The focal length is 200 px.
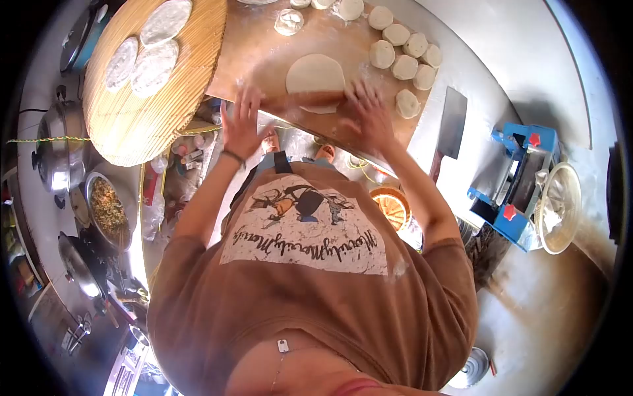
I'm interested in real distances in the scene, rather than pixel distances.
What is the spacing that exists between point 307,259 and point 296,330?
0.074 m

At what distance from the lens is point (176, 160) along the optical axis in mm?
1251

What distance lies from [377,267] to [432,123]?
0.493 metres

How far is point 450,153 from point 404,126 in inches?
8.14

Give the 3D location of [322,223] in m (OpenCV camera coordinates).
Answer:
(0.009, 0.033, 0.233)

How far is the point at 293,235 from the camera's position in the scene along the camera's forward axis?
0.214m

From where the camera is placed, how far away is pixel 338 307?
16.9 cm

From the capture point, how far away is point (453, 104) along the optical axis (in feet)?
1.527

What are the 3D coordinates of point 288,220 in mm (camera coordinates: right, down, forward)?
(-31, 30, 238)

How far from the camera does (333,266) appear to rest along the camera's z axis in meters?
0.194

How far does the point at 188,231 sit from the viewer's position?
29.1 cm

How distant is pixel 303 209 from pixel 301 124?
0.288 metres

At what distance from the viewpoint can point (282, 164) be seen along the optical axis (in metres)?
0.458

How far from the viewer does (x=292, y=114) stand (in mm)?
454

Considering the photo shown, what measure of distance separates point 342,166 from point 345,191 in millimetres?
1057

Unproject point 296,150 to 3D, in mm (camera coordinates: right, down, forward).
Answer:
(-120, -299, 1344)

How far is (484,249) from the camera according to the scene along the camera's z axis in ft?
6.381
